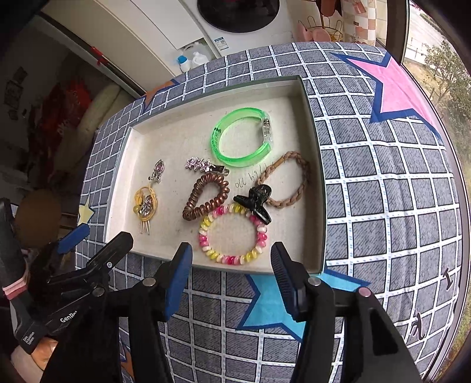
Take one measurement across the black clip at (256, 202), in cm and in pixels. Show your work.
True size ≈ 2.9 cm
Edges: (250, 211), (269, 186)
Size in pixels = √((269 − 250)² + (211 − 186)²) = 31 px
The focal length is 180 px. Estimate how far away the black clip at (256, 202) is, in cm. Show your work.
Depth = focal length × true size / size in pixels = 180 × 2.9 / 31 = 16.8 cm
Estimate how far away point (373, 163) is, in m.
0.142
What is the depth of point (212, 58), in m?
1.051
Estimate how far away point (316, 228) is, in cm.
14.9
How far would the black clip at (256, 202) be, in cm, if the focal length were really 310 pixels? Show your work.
Depth = focal length × true size / size in pixels = 310 × 2.9 / 31 = 29.0 cm
